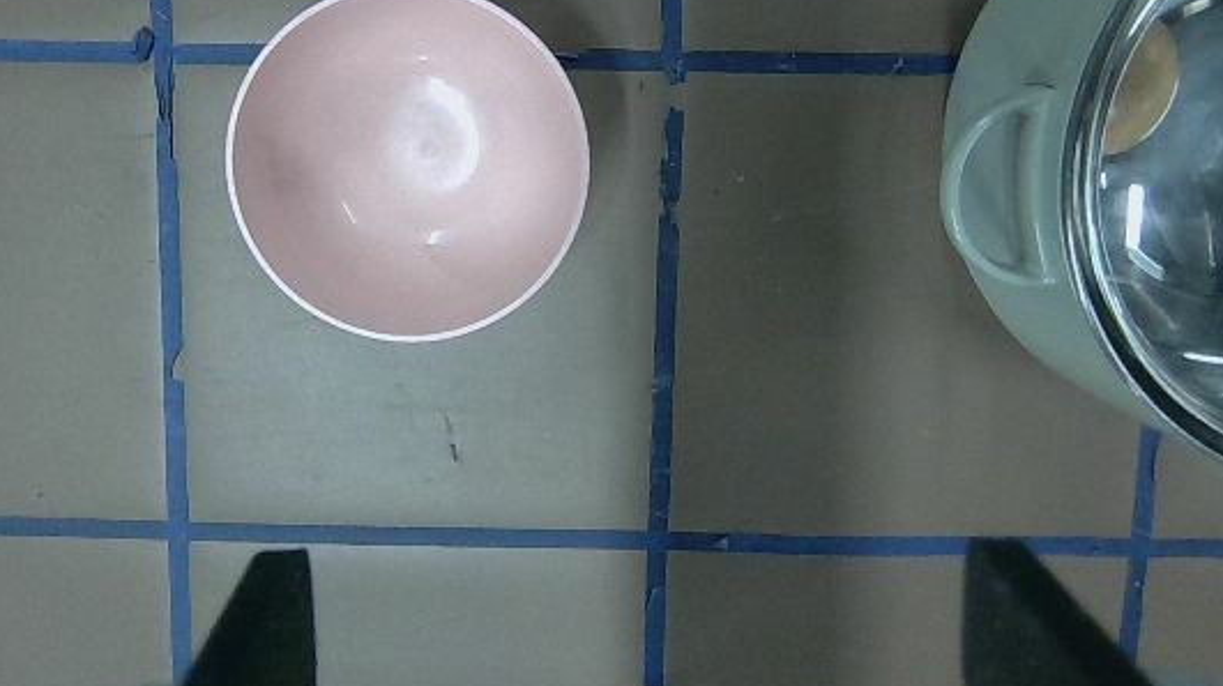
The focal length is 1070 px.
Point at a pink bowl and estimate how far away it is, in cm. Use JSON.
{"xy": [406, 153], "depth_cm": 49.8}
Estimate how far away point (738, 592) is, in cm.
53.6
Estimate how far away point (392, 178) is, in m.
0.50
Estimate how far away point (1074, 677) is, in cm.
11.4
